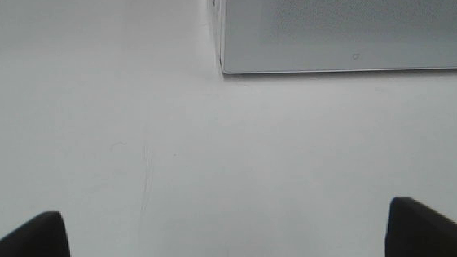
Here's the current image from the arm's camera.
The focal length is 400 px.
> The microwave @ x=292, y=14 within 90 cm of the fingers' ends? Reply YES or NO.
YES.
